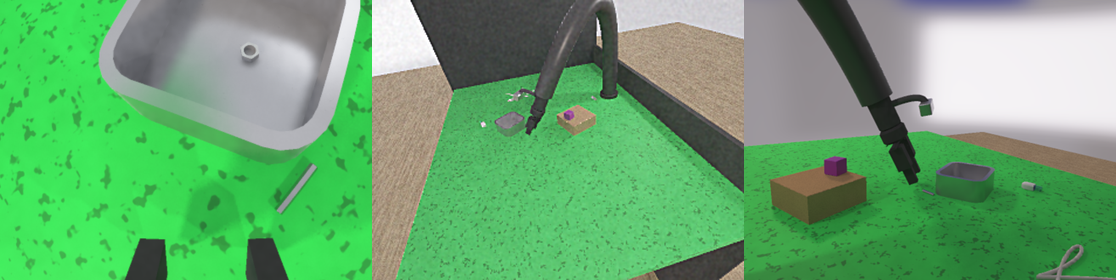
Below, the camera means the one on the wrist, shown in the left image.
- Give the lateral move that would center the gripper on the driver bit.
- Right: 1.8 inches
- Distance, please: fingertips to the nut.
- 4.5 inches
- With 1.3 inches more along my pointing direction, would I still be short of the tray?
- Yes
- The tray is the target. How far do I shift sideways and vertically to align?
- Right: 0.1 inches / up: 4.2 inches
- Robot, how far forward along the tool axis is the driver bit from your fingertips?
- 0.8 inches
